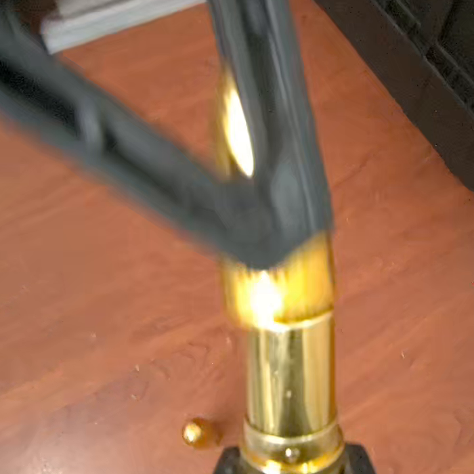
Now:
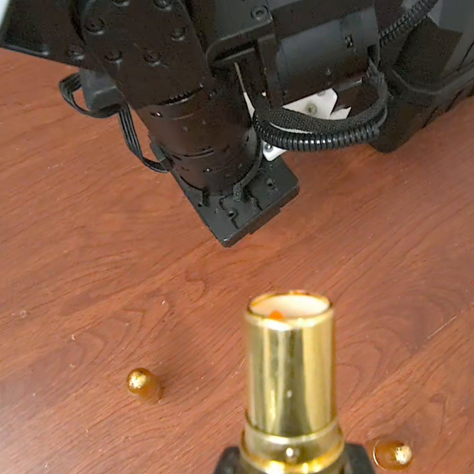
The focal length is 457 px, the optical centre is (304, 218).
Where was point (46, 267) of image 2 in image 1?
[119, 292]
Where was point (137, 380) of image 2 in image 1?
[191, 433]
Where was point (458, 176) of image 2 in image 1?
out of view
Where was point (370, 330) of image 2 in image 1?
[450, 396]
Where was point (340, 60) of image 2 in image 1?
moved
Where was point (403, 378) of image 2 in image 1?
out of view
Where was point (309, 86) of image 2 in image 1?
moved
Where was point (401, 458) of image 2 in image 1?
out of view
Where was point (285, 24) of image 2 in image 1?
moved
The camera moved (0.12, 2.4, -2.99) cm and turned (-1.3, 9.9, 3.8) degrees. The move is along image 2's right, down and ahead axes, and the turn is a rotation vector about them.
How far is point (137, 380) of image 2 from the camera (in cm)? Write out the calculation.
In image 1: (191, 433)
Lens distortion: small, but non-square pixels can throw off triangulation
Depth ≈ 30.1 cm
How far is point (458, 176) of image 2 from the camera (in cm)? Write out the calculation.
In image 1: out of view, so can't triangulate
Depth ≈ 49.7 cm
